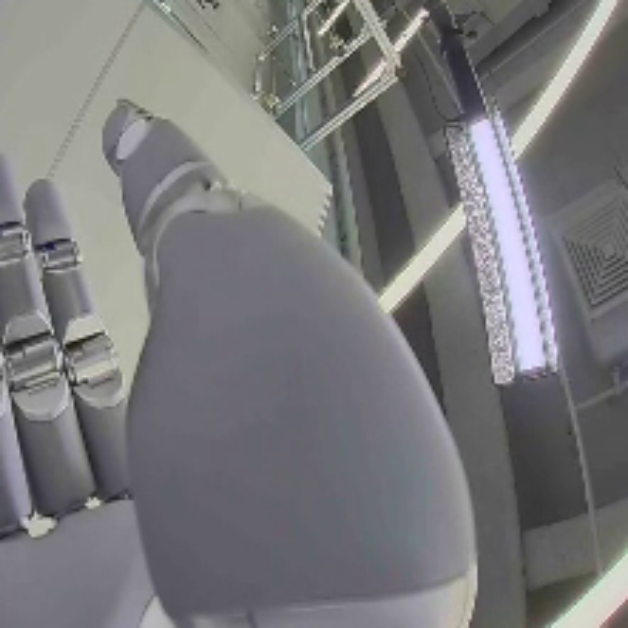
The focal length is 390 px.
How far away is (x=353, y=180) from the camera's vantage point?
3008mm

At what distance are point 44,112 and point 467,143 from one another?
3.284 feet

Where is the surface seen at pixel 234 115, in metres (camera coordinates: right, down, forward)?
(-0.240, -0.524, 1.176)

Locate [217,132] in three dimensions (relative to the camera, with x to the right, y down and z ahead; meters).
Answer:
(-0.290, -0.466, 1.140)

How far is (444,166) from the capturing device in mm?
2683

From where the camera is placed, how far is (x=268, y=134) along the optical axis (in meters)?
1.28

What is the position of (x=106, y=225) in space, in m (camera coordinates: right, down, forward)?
(-0.553, -0.190, 0.914)

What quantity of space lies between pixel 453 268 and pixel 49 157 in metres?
2.33

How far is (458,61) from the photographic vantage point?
0.68 meters

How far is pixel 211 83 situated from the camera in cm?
110.6

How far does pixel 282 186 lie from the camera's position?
1.35 m

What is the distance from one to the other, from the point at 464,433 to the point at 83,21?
2400mm

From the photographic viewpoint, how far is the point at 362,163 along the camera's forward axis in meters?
3.07

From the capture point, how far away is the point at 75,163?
0.84 meters

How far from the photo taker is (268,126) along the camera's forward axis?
126.5 cm

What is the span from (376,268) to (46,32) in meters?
2.38

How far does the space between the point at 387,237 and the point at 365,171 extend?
0.52 metres
